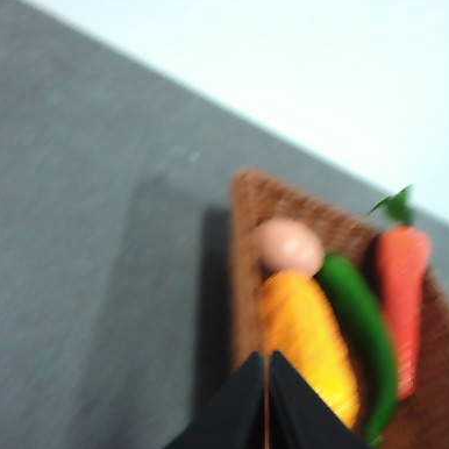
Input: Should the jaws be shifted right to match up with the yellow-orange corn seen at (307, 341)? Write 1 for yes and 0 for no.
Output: 1
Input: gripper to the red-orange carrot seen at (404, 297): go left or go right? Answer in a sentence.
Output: It's right for the red-orange carrot seen at (404, 297).
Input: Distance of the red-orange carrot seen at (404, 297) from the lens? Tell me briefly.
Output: Roughly 413 mm from the viewpoint.
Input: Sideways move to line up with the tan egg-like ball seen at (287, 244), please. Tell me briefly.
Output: Approximately 15 mm right.
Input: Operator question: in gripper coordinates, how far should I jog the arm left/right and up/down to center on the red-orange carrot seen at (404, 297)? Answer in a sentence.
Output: Move the gripper 106 mm right and 116 mm down.
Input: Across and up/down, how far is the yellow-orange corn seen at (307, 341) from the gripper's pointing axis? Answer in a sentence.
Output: Move 21 mm right and 84 mm down.
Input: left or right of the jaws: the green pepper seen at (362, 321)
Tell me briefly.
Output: Right, that's it.
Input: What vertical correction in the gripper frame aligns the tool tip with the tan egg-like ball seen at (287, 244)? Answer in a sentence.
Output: For the arm to point straight at the tan egg-like ball seen at (287, 244), its up/down shift in the gripper's own frame is 74 mm down.
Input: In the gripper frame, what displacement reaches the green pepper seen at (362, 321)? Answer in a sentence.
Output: In the end effector's own frame, reaching the green pepper seen at (362, 321) takes a move of 69 mm right, 123 mm down and 239 mm forward.
